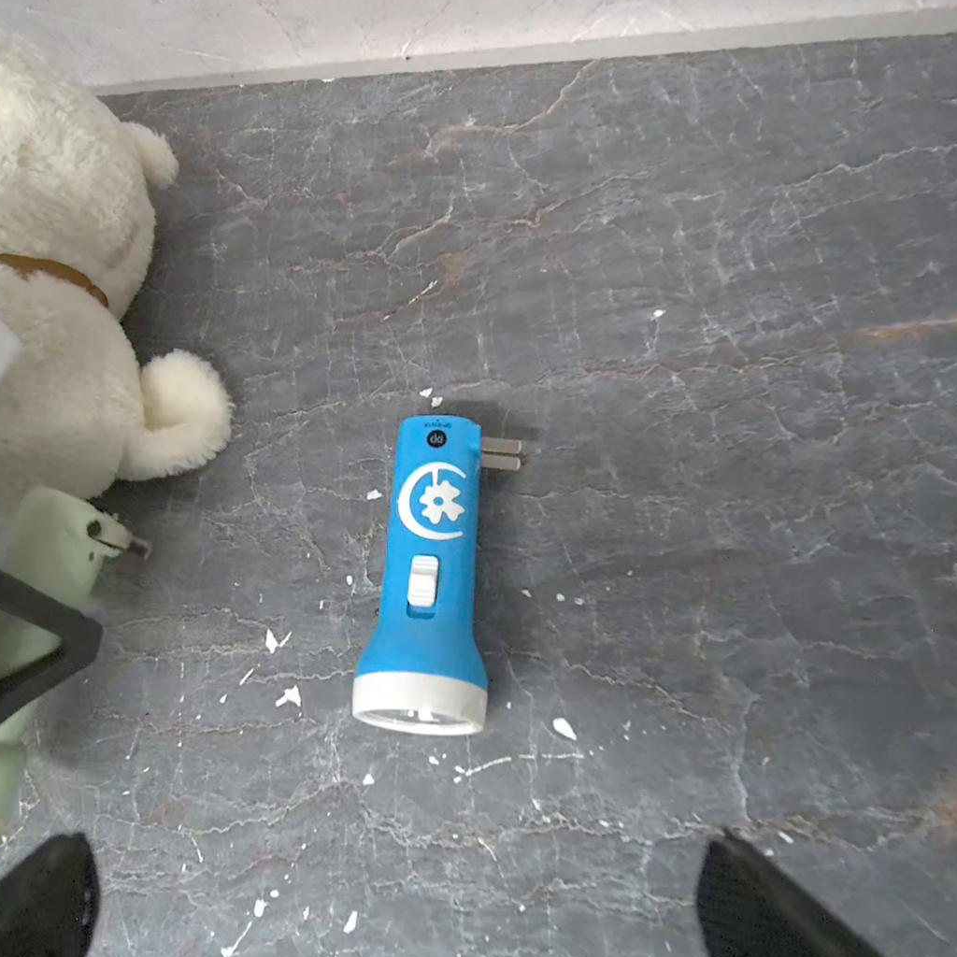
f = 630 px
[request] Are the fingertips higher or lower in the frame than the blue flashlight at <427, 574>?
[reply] Lower
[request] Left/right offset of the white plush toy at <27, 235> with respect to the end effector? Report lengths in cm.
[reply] 17.9 cm left
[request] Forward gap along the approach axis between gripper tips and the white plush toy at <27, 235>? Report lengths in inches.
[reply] 9.9 in
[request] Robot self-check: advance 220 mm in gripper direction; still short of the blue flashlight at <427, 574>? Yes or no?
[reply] No
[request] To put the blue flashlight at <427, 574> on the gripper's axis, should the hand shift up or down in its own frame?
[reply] Down
